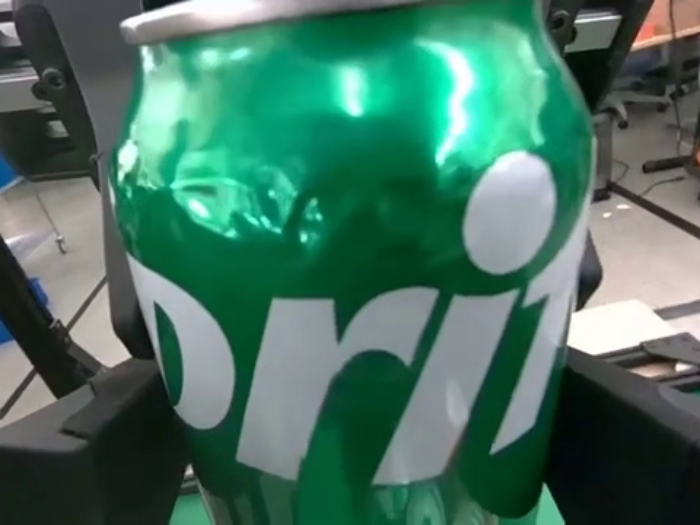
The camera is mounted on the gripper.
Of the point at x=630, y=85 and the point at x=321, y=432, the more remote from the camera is the point at x=630, y=85.
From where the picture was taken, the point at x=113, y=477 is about 0.2 feet away.
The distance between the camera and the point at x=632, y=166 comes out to 10.0 feet.
